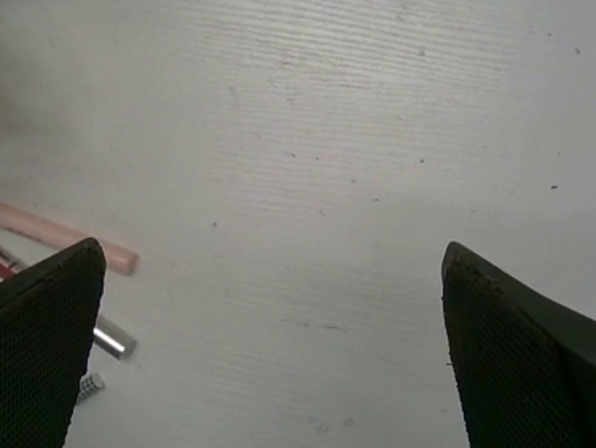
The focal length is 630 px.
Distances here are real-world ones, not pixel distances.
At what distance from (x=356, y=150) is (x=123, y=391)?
0.192 metres

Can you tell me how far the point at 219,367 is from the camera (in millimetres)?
357

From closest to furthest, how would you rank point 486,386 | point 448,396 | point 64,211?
1. point 486,386
2. point 448,396
3. point 64,211

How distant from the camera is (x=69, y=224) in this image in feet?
1.210

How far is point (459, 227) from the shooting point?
33.8 cm

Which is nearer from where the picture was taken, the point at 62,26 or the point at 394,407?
the point at 394,407

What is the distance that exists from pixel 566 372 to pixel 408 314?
0.867 ft

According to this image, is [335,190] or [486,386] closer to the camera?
[486,386]

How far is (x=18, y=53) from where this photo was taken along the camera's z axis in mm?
373

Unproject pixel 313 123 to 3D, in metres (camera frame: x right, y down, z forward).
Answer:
(0.008, -0.057, 0.349)

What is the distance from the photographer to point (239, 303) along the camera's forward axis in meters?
0.355

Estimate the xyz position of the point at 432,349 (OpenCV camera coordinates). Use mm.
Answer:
(73, 68, 341)

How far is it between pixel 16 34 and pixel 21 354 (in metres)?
0.326

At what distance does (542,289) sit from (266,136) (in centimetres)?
17.1

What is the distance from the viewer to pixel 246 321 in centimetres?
35.5

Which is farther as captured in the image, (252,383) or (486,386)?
(252,383)

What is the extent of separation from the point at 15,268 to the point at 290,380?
6.76 inches

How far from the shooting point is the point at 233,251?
1.167ft

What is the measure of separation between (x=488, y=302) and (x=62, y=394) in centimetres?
8.4

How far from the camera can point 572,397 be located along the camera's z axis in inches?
3.15

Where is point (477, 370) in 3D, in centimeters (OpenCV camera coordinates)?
(3.4, 2.8, 12.0)

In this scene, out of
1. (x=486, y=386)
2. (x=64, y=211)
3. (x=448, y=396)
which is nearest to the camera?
(x=486, y=386)

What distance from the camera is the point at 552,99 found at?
1.086 feet
